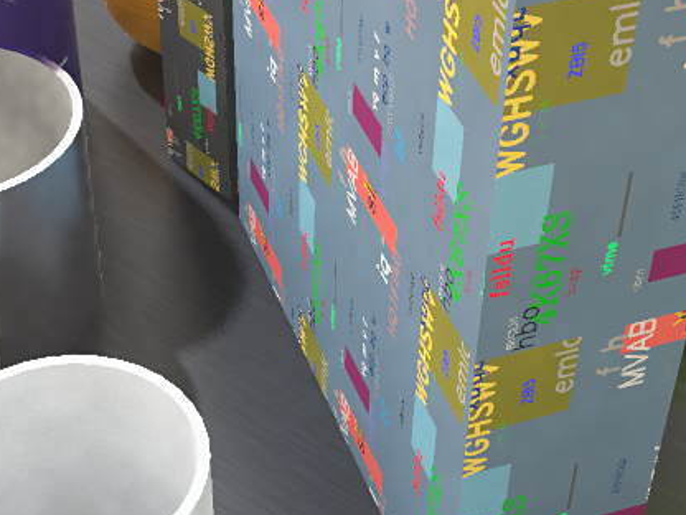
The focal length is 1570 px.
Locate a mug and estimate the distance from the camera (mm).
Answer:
(2, 231), 483 mm

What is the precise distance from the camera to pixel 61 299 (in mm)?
518

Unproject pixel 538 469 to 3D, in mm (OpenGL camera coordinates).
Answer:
(51, -55, -407)

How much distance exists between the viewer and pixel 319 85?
44.6 centimetres

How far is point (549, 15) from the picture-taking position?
1.014ft

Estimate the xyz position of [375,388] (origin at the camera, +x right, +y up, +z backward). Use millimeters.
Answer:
(9, -38, -458)

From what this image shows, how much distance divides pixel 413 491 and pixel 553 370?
0.079m

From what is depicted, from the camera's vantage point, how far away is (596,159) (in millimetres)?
340

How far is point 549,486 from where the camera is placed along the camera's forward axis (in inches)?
16.29

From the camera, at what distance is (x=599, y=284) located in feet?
1.205

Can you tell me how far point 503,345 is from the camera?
1.213 feet

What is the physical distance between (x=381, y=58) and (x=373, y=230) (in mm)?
56

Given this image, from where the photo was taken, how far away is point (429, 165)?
371mm
